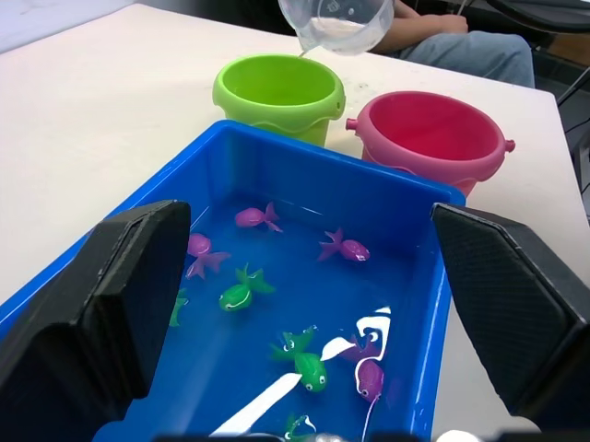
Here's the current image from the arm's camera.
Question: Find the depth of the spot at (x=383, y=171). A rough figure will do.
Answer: 27 centimetres

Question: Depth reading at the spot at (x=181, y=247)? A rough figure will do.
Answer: 9 centimetres

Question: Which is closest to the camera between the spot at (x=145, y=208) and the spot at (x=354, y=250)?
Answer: the spot at (x=145, y=208)

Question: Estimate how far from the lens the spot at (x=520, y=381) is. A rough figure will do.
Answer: 7 centimetres

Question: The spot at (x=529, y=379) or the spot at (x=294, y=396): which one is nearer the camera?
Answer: the spot at (x=529, y=379)

